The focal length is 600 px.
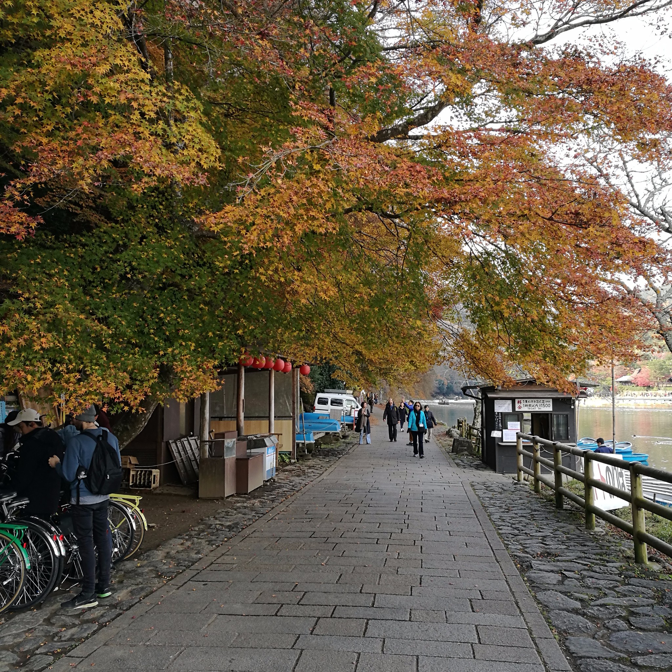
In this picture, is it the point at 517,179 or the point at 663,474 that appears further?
the point at 517,179

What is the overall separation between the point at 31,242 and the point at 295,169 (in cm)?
370

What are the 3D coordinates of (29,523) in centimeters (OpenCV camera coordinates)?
(-276, 169, 544)

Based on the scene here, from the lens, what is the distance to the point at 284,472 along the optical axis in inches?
622

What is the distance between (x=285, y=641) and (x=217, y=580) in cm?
182

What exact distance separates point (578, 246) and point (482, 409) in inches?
457

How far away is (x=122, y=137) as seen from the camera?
22.3 ft

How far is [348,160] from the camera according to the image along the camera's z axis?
25.5ft

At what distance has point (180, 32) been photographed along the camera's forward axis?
833 centimetres

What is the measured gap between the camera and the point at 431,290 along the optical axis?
532 inches

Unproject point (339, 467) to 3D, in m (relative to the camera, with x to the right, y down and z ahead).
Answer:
(0.11, 3.69, 16.94)

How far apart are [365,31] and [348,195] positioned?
8.03 ft

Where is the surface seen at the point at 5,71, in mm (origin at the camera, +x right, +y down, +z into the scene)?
(-3607, -2887, 6590)

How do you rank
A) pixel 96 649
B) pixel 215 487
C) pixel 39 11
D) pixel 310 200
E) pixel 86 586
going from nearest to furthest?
1. pixel 96 649
2. pixel 86 586
3. pixel 39 11
4. pixel 310 200
5. pixel 215 487

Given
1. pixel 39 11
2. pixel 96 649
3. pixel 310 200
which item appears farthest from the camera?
pixel 310 200

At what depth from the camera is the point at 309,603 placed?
207 inches

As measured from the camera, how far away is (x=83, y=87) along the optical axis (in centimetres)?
757

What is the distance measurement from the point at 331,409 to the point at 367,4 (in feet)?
75.8

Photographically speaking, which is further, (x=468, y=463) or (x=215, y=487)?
(x=468, y=463)

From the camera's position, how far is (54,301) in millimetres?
6879

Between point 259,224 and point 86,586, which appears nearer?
point 86,586

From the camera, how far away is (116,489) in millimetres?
5645

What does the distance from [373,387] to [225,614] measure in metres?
29.7
